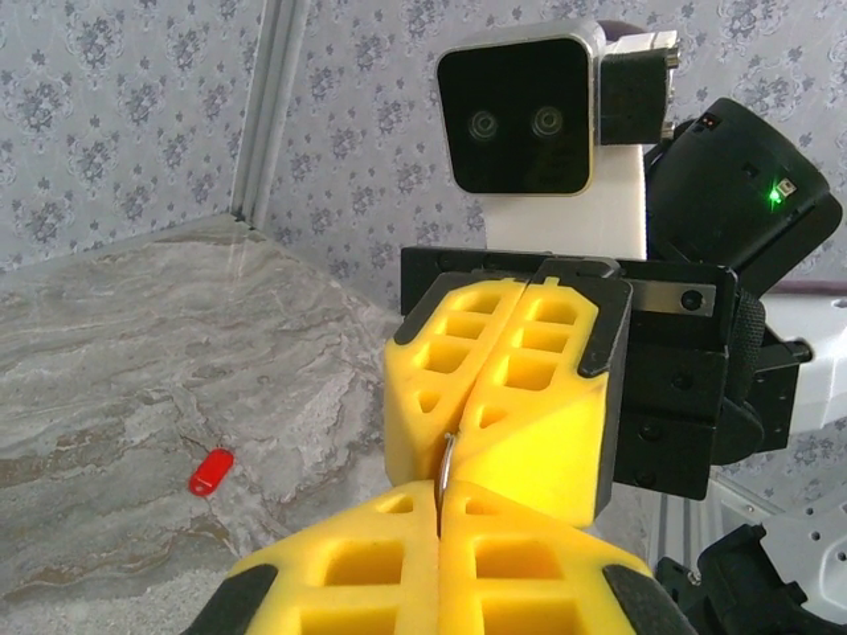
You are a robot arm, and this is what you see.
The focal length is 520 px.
the key from gripper fingertips ... 40.1 cm.
